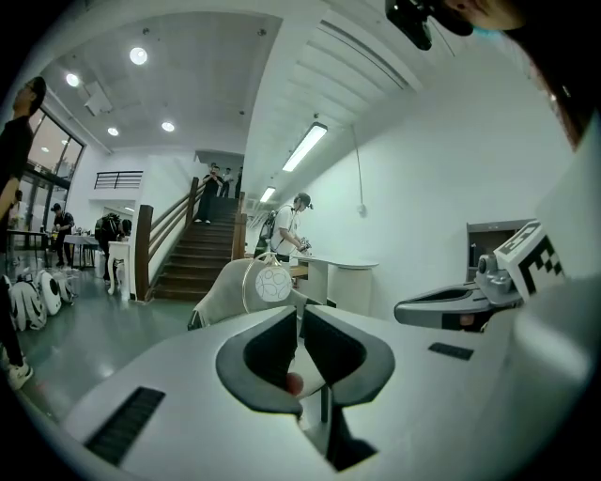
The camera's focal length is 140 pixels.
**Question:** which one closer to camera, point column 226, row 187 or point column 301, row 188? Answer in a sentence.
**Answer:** That's point column 301, row 188.

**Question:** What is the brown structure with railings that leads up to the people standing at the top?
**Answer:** A staircase

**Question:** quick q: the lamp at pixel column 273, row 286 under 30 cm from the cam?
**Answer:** No.

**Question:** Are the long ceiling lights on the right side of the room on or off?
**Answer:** The long ceiling lights are on.

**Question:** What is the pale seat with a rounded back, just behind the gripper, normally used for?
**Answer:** Sitting on

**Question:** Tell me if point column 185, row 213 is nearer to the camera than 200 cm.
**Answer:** No.

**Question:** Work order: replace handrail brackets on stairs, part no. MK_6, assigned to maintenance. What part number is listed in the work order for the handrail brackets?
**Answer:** MK_6

